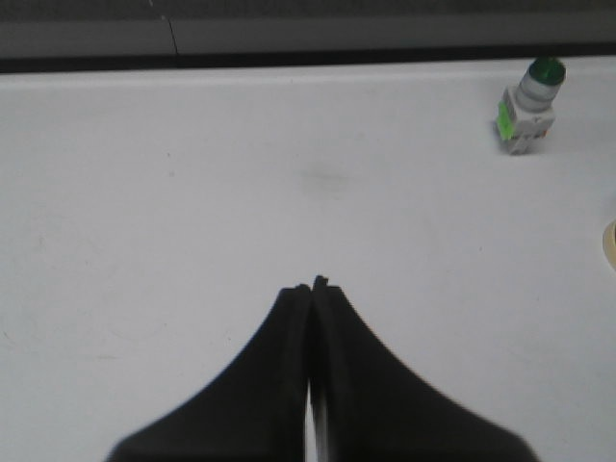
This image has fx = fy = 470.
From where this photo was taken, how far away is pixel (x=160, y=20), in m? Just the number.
0.403

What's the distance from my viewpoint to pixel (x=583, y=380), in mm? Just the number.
314

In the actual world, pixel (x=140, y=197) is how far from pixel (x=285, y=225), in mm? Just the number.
118

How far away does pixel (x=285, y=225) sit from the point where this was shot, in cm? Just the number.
36.7

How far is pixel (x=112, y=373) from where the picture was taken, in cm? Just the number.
30.8

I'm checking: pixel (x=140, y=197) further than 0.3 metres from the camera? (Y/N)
Y

